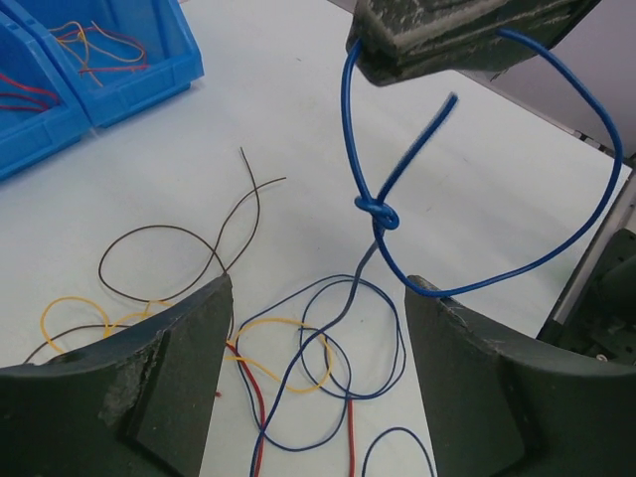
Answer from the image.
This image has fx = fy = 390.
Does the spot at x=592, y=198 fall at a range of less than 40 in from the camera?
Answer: yep
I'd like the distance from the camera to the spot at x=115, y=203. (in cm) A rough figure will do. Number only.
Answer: 41
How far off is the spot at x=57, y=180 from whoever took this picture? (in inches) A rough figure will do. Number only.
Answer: 17
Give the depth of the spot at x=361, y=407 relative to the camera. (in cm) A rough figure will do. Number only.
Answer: 32
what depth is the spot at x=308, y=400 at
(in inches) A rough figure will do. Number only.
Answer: 13
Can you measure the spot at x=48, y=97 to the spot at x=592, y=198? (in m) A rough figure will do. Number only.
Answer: 0.66
